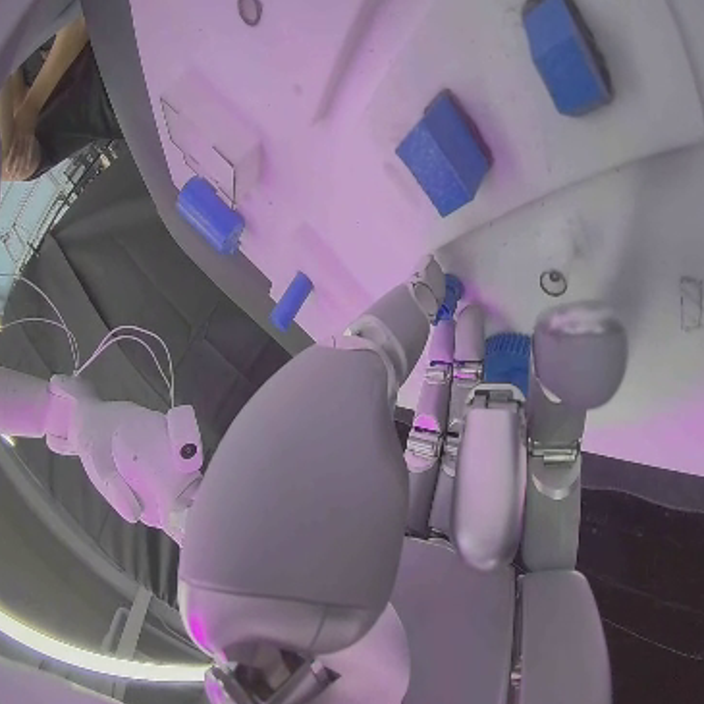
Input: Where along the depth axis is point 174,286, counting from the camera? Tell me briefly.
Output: 119.8 centimeters or so.
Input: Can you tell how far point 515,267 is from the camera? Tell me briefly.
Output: About 9.2 centimeters.
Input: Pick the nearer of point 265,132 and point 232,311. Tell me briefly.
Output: Looks like point 265,132.
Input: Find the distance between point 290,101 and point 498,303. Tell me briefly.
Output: About 12.0 centimeters apart.
